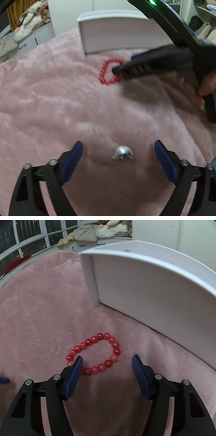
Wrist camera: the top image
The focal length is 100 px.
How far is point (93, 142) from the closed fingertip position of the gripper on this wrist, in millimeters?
34

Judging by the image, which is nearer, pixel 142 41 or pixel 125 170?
pixel 125 170

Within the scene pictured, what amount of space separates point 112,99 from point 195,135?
161 mm

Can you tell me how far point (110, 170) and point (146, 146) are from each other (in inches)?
2.32

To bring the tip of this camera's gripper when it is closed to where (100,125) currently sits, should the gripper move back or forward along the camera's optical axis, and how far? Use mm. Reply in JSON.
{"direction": "forward", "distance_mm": 21}

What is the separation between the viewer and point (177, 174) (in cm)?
5.2

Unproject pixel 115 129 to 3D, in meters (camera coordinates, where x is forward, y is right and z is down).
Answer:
(0.144, 0.011, 0.031)

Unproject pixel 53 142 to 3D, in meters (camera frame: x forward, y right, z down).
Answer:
(0.135, -0.084, 0.050)

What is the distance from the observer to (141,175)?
0.349 feet

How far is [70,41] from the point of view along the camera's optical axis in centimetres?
29.0

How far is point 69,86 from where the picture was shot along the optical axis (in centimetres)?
19.2

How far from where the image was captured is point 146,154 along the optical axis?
0.120m

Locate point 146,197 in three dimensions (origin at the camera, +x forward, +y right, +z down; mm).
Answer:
(87, 48, 117)

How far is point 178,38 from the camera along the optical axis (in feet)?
0.212

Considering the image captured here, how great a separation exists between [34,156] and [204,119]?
0.313 m

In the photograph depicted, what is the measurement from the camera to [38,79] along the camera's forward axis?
8.19 inches

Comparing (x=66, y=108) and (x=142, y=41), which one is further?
(x=142, y=41)

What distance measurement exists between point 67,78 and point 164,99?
0.653ft

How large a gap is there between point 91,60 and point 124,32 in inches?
4.24

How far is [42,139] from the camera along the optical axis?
13.7 cm

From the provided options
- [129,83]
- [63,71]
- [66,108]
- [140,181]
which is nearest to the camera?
[140,181]

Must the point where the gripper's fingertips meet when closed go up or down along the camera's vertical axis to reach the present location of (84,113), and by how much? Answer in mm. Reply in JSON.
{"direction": "up", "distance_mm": 35}

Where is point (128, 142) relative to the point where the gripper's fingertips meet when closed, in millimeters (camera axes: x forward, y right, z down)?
(5, 16, 4)

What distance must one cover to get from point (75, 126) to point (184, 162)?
0.145 metres

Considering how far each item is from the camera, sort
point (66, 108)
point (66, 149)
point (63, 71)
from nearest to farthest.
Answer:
1. point (66, 149)
2. point (66, 108)
3. point (63, 71)

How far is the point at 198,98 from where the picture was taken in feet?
0.348

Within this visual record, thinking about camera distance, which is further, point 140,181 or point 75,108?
point 75,108
